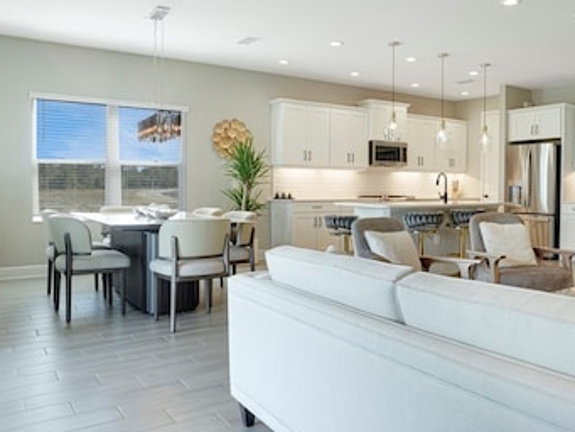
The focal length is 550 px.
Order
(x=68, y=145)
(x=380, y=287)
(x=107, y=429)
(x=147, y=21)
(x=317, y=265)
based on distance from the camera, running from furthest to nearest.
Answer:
(x=68, y=145)
(x=147, y=21)
(x=107, y=429)
(x=317, y=265)
(x=380, y=287)

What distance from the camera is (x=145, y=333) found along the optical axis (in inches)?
178

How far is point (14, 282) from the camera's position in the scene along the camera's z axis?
6.85 meters

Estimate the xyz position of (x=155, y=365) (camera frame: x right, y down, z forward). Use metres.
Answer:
(-0.81, 0.95, 3.72)

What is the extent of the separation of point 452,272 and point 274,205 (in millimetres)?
4311

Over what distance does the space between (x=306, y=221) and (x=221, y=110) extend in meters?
1.99

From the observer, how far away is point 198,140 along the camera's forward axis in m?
7.97

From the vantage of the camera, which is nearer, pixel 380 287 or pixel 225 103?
pixel 380 287

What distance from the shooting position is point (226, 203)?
821 cm

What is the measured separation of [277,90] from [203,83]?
1.15 metres

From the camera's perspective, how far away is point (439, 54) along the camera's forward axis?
6.74 m

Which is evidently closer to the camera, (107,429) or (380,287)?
(380,287)

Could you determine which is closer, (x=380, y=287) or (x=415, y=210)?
(x=380, y=287)

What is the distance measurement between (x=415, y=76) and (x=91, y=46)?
14.5ft

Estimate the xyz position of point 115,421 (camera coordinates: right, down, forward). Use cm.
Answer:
(-81, 100, 290)

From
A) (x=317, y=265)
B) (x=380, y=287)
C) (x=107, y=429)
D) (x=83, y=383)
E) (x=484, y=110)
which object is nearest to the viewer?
(x=380, y=287)

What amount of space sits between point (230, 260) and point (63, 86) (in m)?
3.61

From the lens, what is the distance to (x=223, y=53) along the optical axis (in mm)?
7277

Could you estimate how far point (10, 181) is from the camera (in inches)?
277

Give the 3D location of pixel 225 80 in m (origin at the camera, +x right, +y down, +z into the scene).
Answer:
(-0.85, -1.94, 8.13)

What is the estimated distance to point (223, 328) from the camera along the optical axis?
15.1ft

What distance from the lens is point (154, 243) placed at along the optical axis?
5150 mm

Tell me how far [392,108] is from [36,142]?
202 inches
